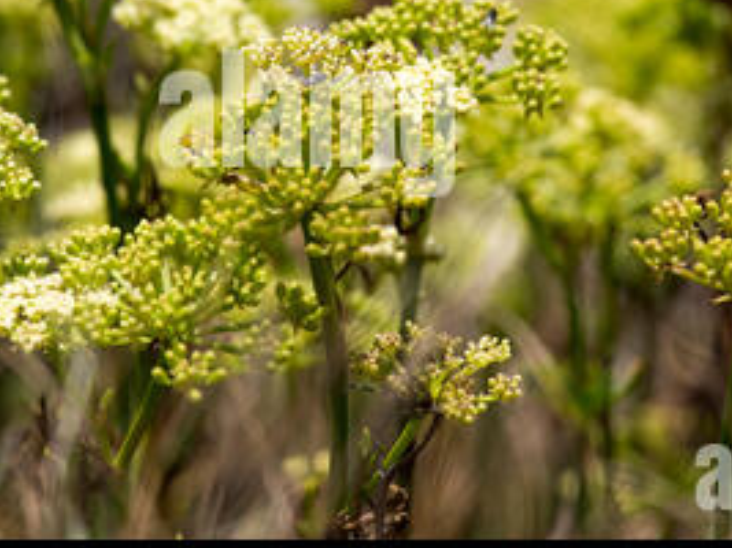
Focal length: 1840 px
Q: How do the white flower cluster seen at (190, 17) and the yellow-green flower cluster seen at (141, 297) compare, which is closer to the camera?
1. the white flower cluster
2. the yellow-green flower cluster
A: 2
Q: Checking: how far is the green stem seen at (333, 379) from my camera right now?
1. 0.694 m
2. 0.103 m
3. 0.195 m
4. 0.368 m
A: 4
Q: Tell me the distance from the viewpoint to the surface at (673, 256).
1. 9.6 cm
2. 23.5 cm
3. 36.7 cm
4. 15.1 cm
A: 3
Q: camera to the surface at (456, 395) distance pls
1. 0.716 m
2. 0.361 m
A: 2
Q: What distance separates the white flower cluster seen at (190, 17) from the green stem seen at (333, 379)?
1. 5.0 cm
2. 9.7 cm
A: 2
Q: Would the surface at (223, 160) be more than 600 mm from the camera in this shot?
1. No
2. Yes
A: 1
